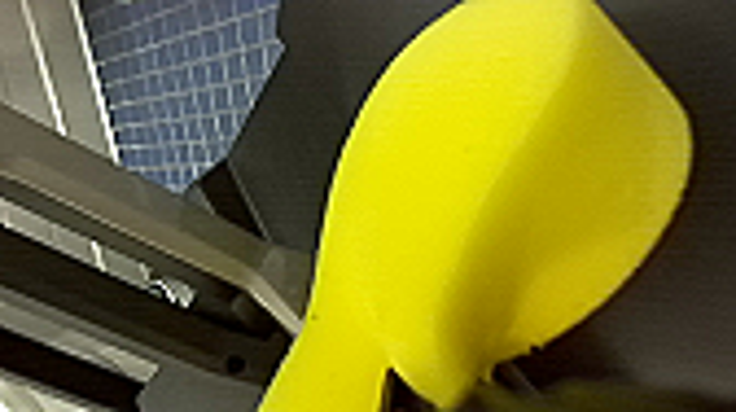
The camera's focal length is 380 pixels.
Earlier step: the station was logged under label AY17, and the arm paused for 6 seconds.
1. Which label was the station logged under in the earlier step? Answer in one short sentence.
The station was logged under label AY17.
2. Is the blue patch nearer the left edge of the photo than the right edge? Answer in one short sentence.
Yes, the blue patch is nearer the left edge.
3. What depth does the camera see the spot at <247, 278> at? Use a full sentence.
From the look of it, the spot at <247, 278> is 7.7 inches from the camera.
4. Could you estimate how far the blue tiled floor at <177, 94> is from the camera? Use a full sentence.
From the look of it, the blue tiled floor at <177, 94> is 32.6 inches from the camera.
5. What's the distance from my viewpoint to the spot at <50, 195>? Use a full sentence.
The spot at <50, 195> sits 6.8 inches from the camera.
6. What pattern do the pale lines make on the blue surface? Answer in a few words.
A grid
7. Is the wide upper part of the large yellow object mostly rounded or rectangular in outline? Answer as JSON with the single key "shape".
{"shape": "rounded"}
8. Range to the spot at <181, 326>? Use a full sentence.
Looking through the camera, the spot at <181, 326> is about 7.1 inches away.
